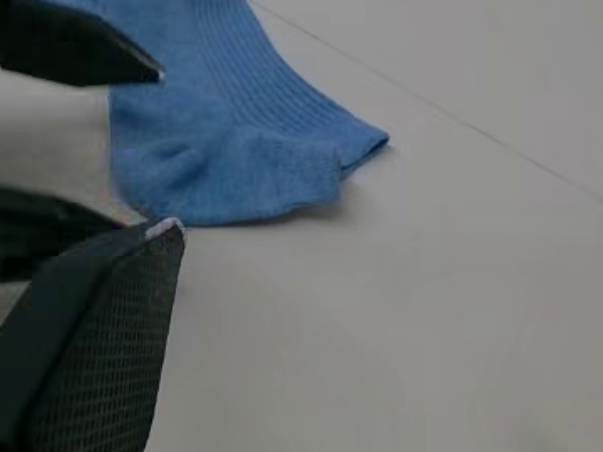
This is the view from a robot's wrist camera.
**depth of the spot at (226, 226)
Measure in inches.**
Depth: 8.4 inches.

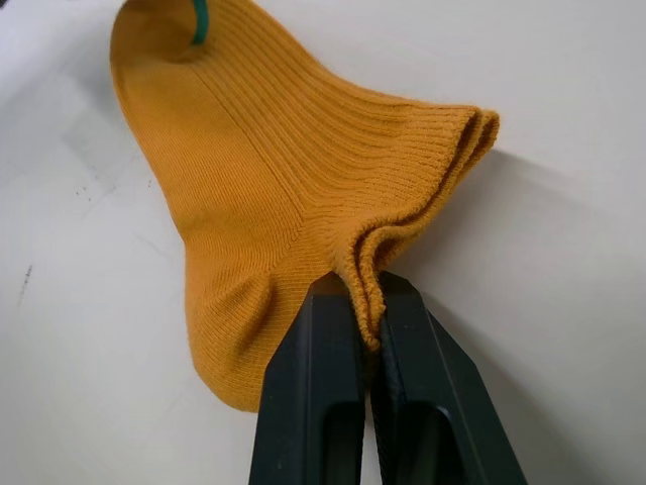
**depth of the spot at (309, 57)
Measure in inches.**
Depth: 5.8 inches.

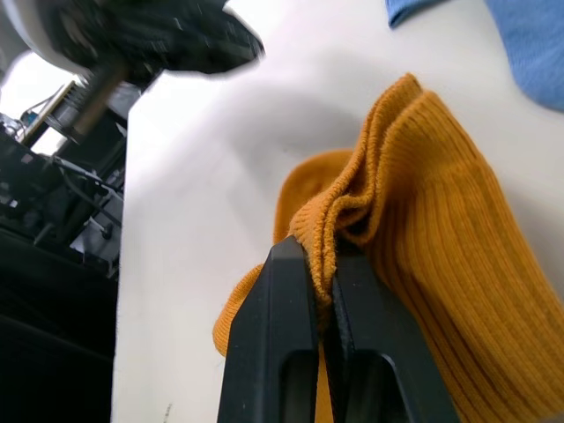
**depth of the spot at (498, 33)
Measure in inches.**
Depth: 6.3 inches.

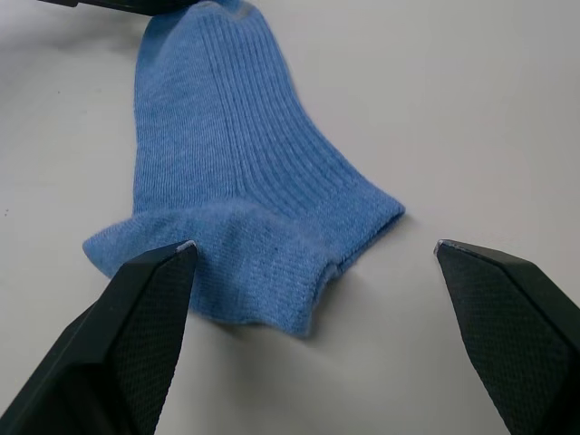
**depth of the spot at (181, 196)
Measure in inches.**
Depth: 5.0 inches.

